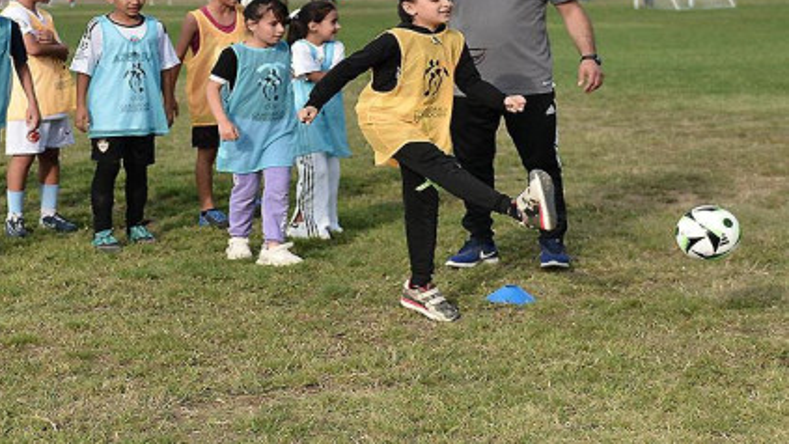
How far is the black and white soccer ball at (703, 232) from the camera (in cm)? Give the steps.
Edges: (674, 232), (740, 232)
Real size ≈ 32.3 cm
Size in the image = 740 - 674 = 66 px
Focal length ≈ 1280 px
Distance from the camera = focal length * real size / size in the image = 1280 * 32.3 / 66 = 626.4 cm
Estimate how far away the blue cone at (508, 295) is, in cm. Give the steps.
Edges: (487, 296), (535, 299)
Real size ≈ 24.8 cm
Size in the image = sqrt((535 - 487)^2 + (299 - 296)^2) = 48 px
Distance from the camera = focal length * real size / size in the image = 1280 * 24.8 / 48 = 661.3 cm
